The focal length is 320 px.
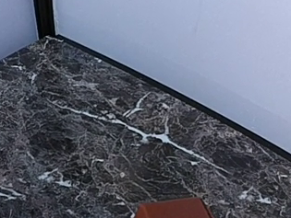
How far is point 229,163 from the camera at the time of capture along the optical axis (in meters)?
0.411

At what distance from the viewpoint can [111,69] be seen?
554 mm

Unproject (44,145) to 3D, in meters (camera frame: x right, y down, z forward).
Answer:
(-0.137, 0.048, 0.414)

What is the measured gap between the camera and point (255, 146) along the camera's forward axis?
17.20 inches

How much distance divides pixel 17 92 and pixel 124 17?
0.223 metres

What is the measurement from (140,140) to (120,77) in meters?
0.149

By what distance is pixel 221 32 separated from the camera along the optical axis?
43.3cm

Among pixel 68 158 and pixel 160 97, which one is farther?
pixel 160 97

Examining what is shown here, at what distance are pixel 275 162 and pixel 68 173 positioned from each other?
28.2cm

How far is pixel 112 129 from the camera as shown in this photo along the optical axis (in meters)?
0.445

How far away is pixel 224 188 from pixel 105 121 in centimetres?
19.3

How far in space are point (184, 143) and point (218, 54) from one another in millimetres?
142

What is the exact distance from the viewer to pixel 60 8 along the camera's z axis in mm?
632

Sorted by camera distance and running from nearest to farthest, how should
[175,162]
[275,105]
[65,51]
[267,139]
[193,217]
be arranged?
[193,217], [175,162], [275,105], [267,139], [65,51]

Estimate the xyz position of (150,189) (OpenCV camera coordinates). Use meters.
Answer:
(0.006, 0.097, 0.372)

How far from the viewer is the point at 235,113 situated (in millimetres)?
491

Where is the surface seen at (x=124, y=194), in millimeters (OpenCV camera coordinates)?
(-25, 101, 364)

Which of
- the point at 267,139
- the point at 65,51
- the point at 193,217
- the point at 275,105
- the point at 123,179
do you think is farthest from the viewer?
the point at 65,51

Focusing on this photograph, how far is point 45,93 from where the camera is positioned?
49.6 centimetres

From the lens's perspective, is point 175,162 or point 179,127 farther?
point 179,127

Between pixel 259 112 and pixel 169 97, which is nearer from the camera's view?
pixel 259 112

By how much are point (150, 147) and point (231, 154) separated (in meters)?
0.113

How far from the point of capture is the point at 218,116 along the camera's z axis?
0.481 m
